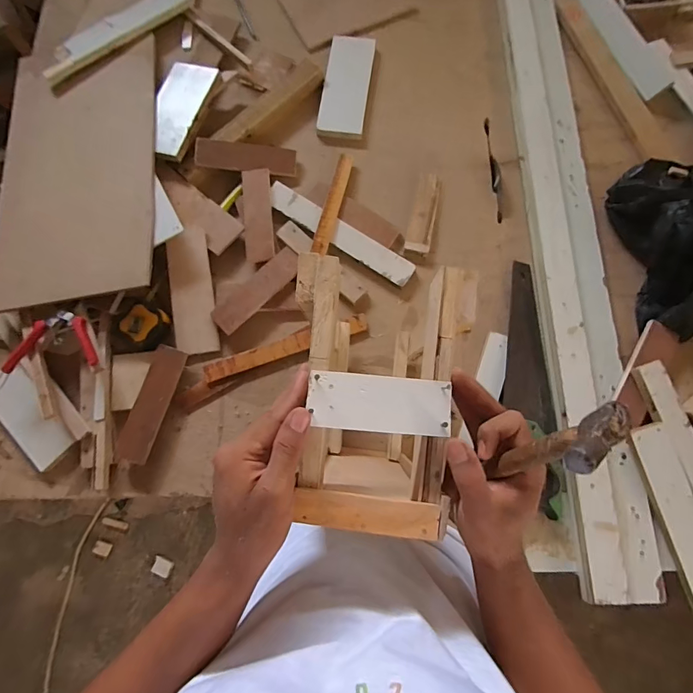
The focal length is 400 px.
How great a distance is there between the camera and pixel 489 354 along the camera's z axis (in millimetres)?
712

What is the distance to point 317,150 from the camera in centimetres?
82.8

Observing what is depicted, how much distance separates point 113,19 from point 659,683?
7.165 ft

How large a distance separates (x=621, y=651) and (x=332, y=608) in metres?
1.384

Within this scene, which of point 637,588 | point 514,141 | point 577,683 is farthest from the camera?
point 514,141

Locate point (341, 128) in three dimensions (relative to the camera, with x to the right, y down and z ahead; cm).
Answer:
(-1.0, -45.1, 83.5)

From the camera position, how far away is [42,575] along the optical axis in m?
1.343

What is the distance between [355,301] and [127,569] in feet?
4.142

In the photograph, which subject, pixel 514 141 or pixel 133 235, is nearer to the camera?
pixel 133 235

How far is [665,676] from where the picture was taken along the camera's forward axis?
1158 mm

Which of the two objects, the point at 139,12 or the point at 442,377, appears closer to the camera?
the point at 442,377

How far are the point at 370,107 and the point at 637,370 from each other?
0.724 m

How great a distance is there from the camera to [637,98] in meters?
0.848

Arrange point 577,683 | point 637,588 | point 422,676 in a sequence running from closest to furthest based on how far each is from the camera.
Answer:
1. point 422,676
2. point 577,683
3. point 637,588

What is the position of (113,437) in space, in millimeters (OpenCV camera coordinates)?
(-393, 154, 680)

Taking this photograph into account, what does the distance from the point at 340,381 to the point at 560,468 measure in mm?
529

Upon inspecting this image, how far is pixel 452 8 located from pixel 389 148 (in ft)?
1.374

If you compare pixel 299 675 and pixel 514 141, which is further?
pixel 514 141

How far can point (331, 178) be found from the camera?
80.5 cm

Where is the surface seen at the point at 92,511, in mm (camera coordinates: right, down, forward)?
(-877, 568, 1392)

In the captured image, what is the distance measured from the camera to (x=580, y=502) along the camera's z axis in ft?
2.075

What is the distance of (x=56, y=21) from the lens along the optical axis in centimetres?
90.9

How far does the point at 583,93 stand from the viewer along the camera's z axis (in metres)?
0.852
